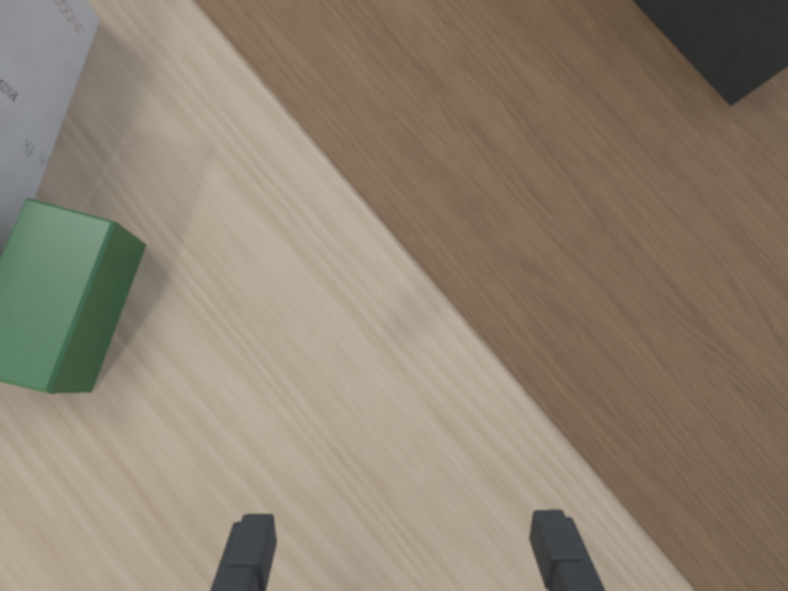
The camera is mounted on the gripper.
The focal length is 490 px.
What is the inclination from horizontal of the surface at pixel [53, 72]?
90 degrees.
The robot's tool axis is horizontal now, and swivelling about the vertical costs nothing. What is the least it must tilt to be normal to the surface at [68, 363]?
1 degree.
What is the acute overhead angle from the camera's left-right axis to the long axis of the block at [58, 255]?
76 degrees.
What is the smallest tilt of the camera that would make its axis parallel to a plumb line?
12 degrees.
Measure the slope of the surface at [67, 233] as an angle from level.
0 degrees.
